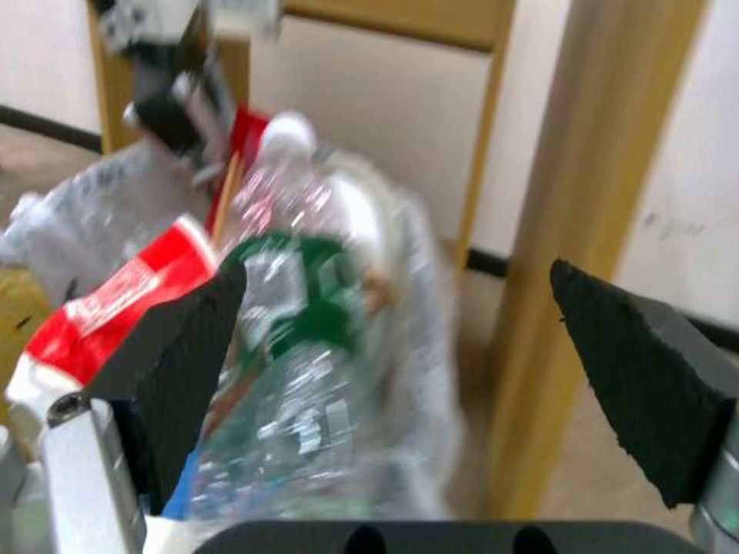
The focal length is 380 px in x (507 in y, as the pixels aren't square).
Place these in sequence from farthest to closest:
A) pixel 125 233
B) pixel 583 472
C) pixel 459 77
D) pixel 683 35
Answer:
pixel 459 77, pixel 583 472, pixel 125 233, pixel 683 35

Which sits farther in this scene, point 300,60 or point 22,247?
point 300,60

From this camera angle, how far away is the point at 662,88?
219mm

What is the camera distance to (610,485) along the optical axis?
49.0 cm

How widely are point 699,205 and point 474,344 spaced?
1.734ft

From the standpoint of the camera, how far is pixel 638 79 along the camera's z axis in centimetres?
23.6

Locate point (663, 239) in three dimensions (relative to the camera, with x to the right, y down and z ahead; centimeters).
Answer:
(62.7, -5.2, 78.9)

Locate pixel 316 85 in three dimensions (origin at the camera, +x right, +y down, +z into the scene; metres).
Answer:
(-0.140, -0.358, 0.945)

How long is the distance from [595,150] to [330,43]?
76.0 centimetres

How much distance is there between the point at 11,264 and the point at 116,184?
0.235 feet

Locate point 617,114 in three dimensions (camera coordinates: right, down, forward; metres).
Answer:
(0.173, -0.084, 0.260)

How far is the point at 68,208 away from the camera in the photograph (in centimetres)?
25.3

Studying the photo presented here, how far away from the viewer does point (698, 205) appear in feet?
2.485

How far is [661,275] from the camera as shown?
807 mm

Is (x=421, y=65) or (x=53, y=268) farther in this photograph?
(x=421, y=65)

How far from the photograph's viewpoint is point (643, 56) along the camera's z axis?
23.5cm

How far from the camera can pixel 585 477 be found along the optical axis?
49.1 centimetres

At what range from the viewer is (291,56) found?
3.091ft

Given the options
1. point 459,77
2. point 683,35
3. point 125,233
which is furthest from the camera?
point 459,77

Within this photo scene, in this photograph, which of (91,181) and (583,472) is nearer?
(91,181)

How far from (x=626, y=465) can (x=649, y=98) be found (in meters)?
0.462

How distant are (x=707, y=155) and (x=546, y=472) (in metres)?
0.753

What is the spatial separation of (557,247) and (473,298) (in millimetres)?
478
